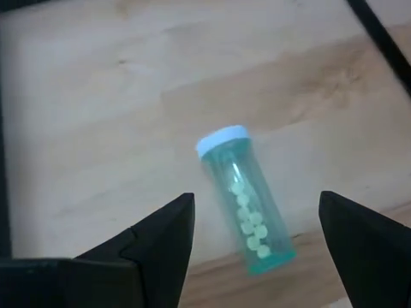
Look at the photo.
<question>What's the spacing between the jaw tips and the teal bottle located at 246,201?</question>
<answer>around 2.4 cm</answer>
